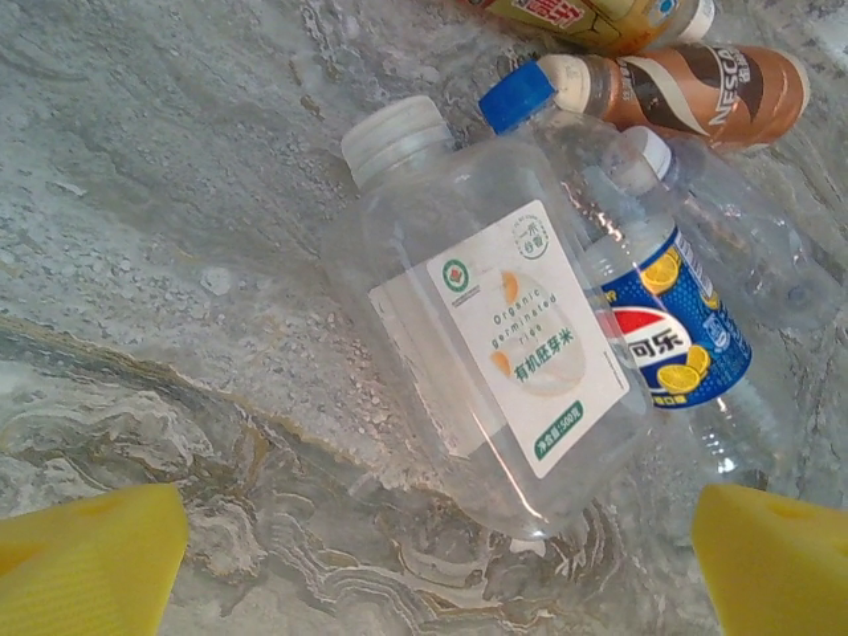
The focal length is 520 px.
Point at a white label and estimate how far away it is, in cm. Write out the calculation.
Pixel: (508, 285)
Endpoints: (481, 232), (586, 431)
Span in the image = √((586 − 481)² + (431 − 232)²) = 225 px
Actual span ≈ 8.5 cm
Depth = focal length × actual span ÷ span in the image = 520 × 8.5 ÷ 225 = 19.6 cm
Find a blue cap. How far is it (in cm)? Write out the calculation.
Pixel: (522, 93)
Endpoints: (486, 121), (546, 75)
Span in the image = √((546 − 486)² + (121 − 75)²) = 76 px
Actual span ≈ 3.1 cm
Depth = focal length × actual span ÷ span in the image = 520 × 3.1 ÷ 76 = 21.2 cm
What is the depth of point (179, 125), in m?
0.187
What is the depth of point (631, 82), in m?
0.256
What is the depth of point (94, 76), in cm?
17.5
